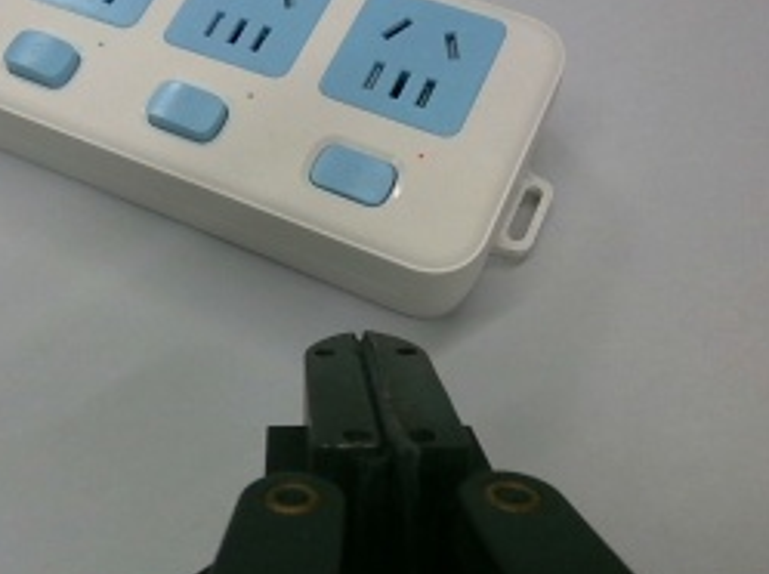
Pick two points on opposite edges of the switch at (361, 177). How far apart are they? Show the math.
Physical span ≈ 1.8 cm
Opposite edges: (317, 160), (392, 190)
Span in the image = √((392 − 317)² + (190 − 160)²) = 81 px
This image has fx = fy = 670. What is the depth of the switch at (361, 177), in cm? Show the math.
Distance = focal length × physical span / span in the image = 670 × 1.8 / 81 = 14.9 cm
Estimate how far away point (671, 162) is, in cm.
17.2
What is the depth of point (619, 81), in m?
0.18
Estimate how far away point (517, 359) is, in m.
0.16
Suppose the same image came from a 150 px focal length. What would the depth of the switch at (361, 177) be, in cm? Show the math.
Distance = focal length × physical span / span in the image = 150 × 1.8 / 81 = 3.3 cm
